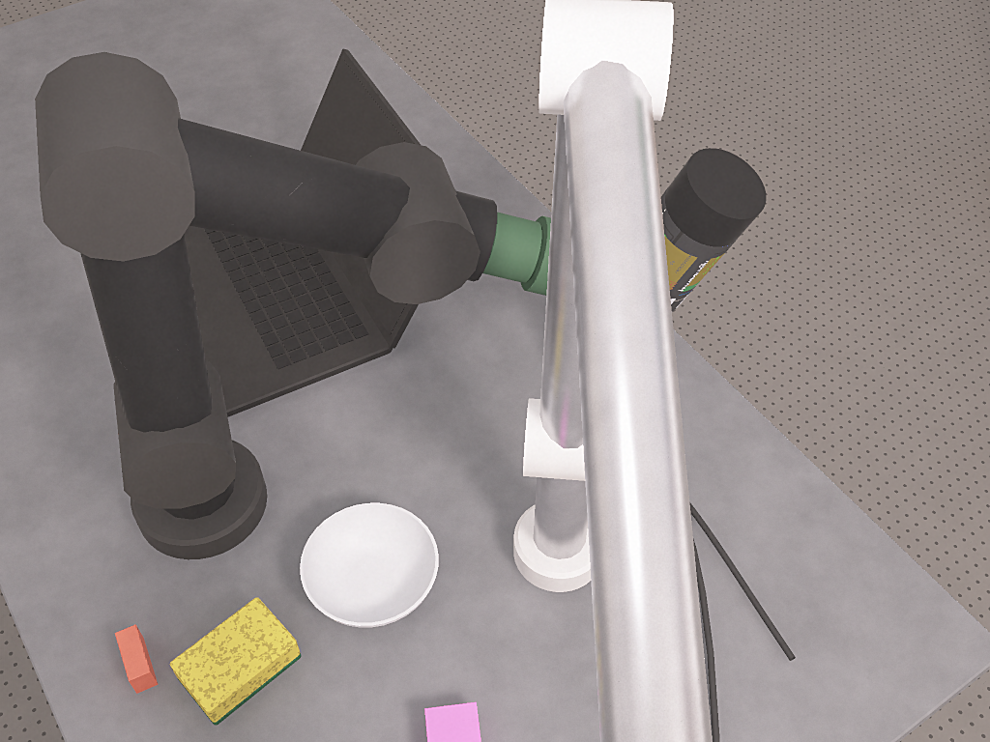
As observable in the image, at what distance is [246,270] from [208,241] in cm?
7.5

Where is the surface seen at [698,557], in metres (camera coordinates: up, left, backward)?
(-0.184, -0.200, -1.043)

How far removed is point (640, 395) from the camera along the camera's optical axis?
0.52m

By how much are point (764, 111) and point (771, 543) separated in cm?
168.0

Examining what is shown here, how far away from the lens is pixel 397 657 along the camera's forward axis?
0.98 meters

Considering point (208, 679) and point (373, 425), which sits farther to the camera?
point (373, 425)

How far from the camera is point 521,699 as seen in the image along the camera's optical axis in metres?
0.96

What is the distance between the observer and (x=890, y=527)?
1.79m

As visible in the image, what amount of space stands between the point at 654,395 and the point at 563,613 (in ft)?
1.75

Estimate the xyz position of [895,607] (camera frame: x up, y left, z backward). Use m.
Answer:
(-0.226, -0.384, -1.015)

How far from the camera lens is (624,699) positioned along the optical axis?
47.6cm

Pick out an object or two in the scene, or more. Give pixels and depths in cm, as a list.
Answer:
- bowl (369, 564): 103.8 cm

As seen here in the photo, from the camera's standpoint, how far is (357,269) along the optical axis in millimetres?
1256

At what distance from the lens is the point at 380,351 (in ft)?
3.95

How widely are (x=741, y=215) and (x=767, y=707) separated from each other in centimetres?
43.9

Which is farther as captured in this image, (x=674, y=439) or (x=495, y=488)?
(x=495, y=488)

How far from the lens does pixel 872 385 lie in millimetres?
1980

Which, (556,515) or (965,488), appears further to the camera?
(965,488)
